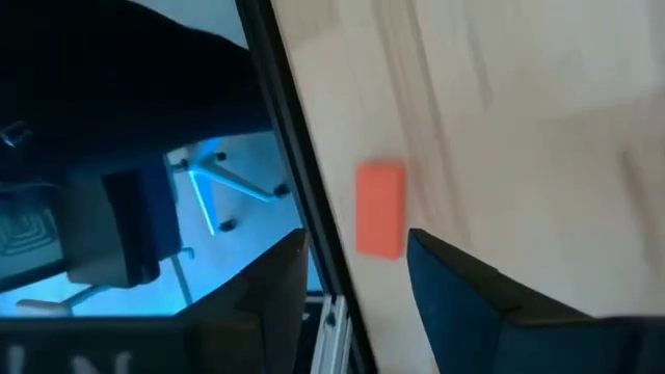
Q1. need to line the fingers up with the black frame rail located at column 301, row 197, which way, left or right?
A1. left

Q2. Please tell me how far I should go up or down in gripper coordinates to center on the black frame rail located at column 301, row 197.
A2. 4.8 cm down

